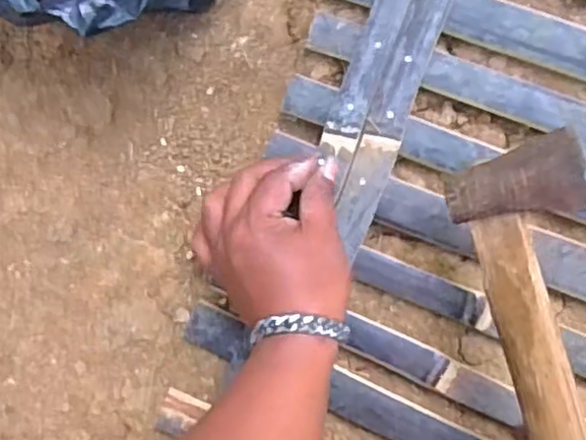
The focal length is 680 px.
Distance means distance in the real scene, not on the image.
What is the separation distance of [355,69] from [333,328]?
0.606 ft

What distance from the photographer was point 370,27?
0.486m

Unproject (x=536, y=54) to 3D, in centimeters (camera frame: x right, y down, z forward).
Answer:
(16.6, -11.4, 48.2)

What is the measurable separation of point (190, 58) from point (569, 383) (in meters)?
0.341

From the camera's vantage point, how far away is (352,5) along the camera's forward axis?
1.669ft

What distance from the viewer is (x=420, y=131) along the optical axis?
49.2 cm

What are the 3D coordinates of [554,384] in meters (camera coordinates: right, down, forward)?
(0.147, 0.093, 0.394)

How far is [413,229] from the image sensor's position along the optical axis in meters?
0.491

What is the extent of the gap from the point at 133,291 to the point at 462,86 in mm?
285

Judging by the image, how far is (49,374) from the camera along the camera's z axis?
0.526 meters

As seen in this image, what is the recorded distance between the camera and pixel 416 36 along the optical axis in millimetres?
479

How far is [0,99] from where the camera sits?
1.709ft

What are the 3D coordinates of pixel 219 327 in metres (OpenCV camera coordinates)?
(-0.056, 0.080, 0.506)

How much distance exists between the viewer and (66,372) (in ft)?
1.722

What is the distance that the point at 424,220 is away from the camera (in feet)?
1.604

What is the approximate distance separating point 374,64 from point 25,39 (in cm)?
26.6
